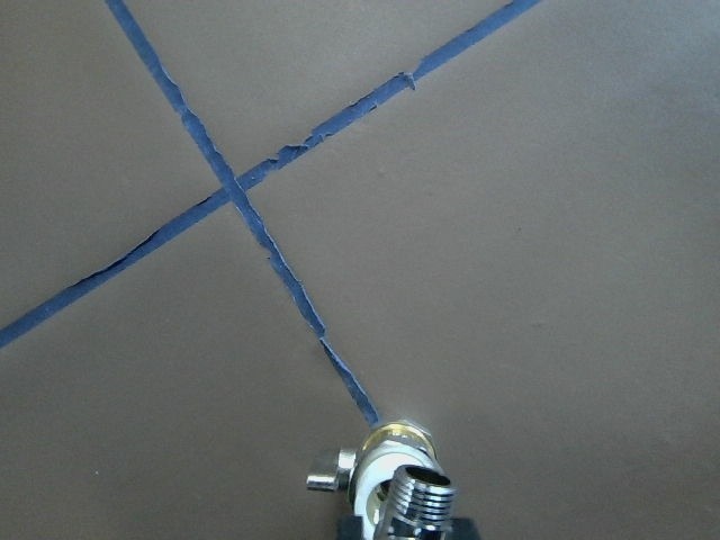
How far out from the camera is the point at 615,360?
0.294 metres

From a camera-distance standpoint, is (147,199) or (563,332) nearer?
(563,332)

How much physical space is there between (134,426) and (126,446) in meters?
0.012

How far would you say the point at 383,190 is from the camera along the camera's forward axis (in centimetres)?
31.3

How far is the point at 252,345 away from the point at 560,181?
0.206 meters

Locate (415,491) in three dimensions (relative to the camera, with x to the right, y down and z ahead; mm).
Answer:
(15, 62, 145)

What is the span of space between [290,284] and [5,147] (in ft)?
0.675

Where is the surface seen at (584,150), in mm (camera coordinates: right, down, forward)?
(132, -70, 308)

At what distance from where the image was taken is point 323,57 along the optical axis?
12.78 inches

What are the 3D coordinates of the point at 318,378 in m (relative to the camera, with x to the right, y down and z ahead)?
(-0.025, 0.064, 0.303)

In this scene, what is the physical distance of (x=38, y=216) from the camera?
1.065ft

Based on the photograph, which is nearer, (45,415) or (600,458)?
(600,458)

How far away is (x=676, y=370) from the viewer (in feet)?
0.954

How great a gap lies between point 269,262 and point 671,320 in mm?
234

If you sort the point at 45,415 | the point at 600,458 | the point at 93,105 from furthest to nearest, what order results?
the point at 93,105 > the point at 45,415 > the point at 600,458

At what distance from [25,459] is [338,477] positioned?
203mm

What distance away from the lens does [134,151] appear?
325mm

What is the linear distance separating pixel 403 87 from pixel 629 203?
0.493ft

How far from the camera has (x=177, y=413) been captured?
0.306 meters

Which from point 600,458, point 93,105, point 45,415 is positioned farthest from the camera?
point 93,105

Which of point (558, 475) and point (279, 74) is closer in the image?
point (558, 475)

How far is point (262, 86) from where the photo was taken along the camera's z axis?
0.325 m

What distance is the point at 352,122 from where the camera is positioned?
1.046 feet
